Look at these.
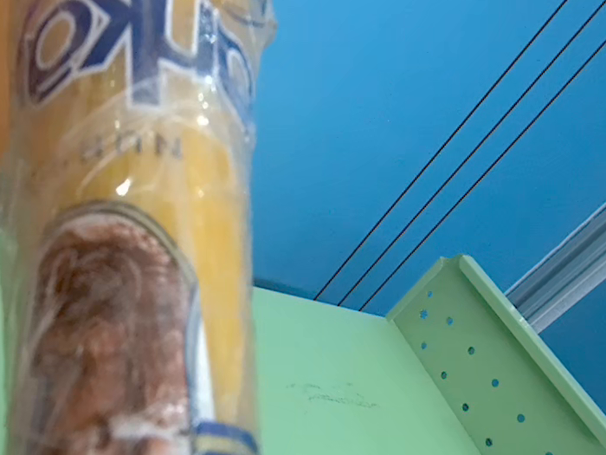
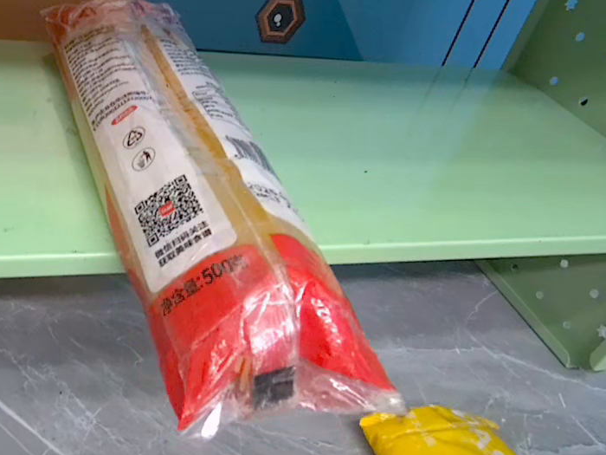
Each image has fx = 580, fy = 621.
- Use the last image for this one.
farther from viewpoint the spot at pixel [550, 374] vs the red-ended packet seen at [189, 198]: the spot at pixel [550, 374]
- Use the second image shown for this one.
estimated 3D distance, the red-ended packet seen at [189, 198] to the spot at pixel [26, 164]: 0.099m
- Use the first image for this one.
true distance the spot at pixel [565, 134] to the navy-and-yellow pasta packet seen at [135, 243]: 0.683m
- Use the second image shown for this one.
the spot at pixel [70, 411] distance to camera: 0.306m
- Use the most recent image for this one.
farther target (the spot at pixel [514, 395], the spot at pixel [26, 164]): the spot at pixel [514, 395]
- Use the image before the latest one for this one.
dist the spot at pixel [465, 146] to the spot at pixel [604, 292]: 0.279m
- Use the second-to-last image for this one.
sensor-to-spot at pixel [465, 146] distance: 0.649m
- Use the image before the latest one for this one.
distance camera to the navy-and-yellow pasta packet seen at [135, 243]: 0.070m
